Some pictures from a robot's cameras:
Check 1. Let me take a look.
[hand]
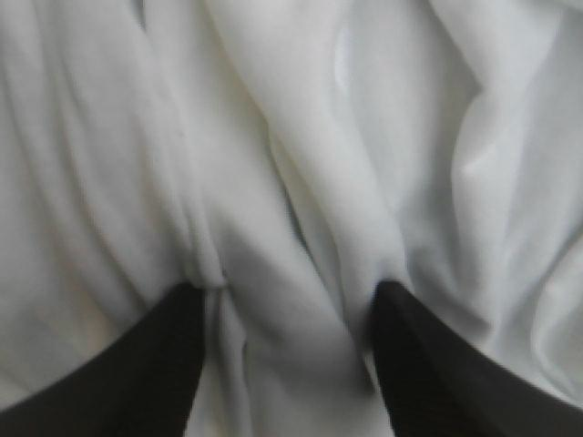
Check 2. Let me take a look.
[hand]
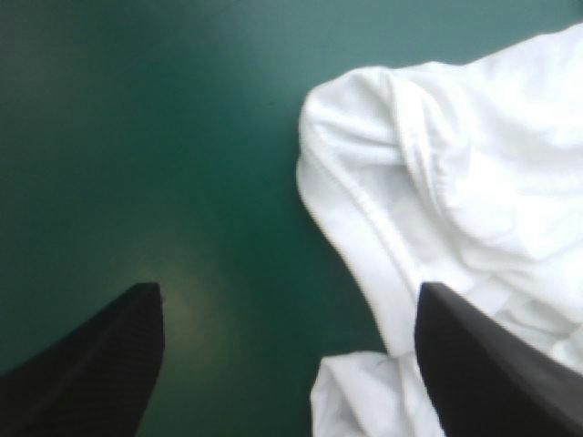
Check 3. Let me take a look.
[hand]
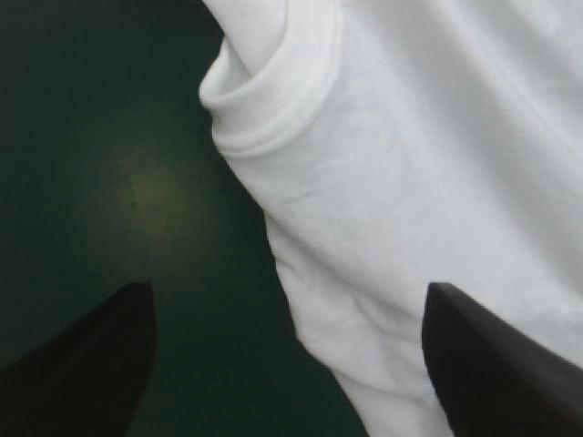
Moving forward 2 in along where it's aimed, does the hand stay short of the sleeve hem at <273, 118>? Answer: yes
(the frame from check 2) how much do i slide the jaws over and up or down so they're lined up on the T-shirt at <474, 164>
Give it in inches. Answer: right: 3.1, then up: 0.6
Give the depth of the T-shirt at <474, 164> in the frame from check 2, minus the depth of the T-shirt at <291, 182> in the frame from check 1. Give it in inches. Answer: 3.5
